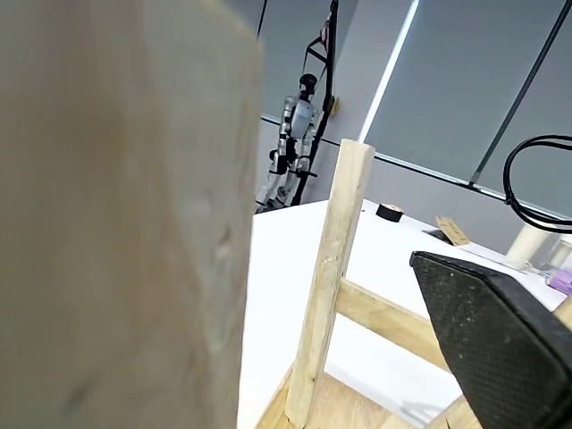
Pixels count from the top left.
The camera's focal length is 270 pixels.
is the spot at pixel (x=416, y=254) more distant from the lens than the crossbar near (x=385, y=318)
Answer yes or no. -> No
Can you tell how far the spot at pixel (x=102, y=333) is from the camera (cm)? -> Approximately 4.0 centimetres.
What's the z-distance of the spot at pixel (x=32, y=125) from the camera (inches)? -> 1.4 inches or so.
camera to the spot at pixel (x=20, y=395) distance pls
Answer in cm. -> Close to 4.0 centimetres.
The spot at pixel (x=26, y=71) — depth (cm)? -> 3.5 centimetres from the camera.
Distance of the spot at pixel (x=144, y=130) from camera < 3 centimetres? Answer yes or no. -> No
